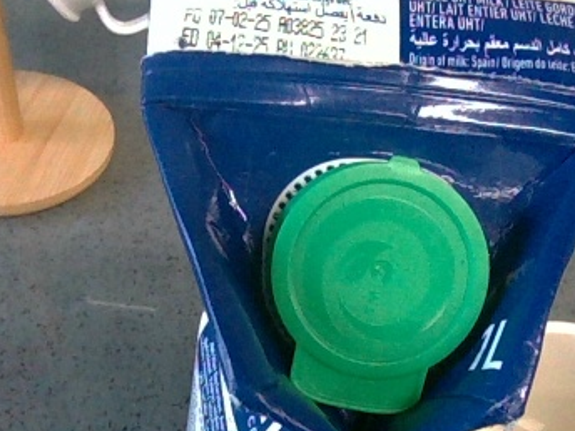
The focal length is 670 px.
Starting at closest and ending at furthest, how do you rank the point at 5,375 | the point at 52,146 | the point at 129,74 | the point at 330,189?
the point at 330,189
the point at 5,375
the point at 52,146
the point at 129,74

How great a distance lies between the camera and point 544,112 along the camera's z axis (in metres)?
0.095

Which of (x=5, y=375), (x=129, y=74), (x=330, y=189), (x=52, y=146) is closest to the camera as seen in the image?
(x=330, y=189)

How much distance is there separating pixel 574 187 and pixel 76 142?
1.145ft

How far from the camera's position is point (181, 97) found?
92mm

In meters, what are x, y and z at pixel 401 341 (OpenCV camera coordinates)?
(0.015, 0.017, 0.089)

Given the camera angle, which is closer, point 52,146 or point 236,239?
point 236,239

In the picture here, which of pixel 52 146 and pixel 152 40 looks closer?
pixel 152 40

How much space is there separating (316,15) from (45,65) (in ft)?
1.370

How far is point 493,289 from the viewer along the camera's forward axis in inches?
3.72

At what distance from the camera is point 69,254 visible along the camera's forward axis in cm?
35.2

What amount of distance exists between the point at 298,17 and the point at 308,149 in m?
0.020

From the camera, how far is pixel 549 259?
0.091 m

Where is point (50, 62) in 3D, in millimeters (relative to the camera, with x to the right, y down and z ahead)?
(-166, -107, 475)

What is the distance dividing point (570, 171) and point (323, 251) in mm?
37

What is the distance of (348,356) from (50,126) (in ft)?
1.177

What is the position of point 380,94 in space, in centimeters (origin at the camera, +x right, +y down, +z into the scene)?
(1.3, -1.7, 9.5)

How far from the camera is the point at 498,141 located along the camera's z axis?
0.094 m

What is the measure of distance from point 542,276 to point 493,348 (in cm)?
1.2

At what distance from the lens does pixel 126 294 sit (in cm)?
33.9

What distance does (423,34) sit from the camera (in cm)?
9.9

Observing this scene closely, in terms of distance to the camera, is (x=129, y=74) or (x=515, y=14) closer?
(x=515, y=14)

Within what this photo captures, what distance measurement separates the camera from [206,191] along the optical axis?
0.093 metres
